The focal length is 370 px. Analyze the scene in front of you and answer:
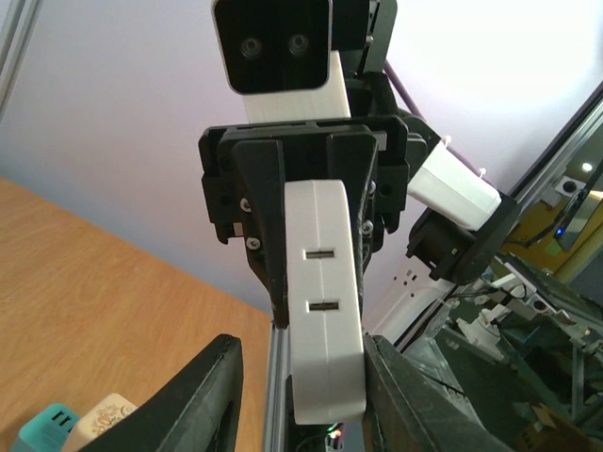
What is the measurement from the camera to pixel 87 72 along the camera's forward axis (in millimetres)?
698

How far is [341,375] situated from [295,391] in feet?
0.037

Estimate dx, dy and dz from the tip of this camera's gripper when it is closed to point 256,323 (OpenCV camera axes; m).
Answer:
(-0.089, 0.177, 0.682)

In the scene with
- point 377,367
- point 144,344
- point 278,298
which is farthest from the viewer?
point 144,344

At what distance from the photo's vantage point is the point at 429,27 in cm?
67.7

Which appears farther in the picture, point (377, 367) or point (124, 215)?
point (124, 215)

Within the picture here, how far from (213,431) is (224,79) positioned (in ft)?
2.385

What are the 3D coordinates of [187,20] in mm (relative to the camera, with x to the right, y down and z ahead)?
(-203, -374, 673)

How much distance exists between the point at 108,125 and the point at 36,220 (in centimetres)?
22.4

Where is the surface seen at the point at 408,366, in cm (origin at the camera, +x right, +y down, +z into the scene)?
(2.2, 2.9, 7.4)

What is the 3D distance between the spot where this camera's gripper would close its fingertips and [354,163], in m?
0.078

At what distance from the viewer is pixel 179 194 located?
0.781 meters

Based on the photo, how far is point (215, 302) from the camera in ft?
2.491

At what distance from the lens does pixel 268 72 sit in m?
0.146

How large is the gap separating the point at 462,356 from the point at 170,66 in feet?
10.967

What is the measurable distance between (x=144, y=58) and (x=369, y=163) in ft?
2.286

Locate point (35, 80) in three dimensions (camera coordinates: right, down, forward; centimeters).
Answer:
(-50.5, -27.4, 70.0)

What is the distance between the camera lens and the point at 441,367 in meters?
1.103

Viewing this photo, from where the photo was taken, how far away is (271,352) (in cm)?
72.4

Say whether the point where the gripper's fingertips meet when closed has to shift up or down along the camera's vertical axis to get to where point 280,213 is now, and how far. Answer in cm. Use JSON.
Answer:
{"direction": "up", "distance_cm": 3.7}

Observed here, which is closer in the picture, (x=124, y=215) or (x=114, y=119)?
(x=114, y=119)

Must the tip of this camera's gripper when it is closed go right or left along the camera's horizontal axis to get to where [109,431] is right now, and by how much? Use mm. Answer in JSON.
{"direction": "left", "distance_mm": 29}

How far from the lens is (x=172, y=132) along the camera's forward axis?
739mm

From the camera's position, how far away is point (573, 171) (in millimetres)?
755

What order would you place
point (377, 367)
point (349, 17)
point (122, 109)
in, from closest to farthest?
point (377, 367) → point (349, 17) → point (122, 109)

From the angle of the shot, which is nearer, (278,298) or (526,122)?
(278,298)

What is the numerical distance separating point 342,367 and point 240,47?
11.6 cm
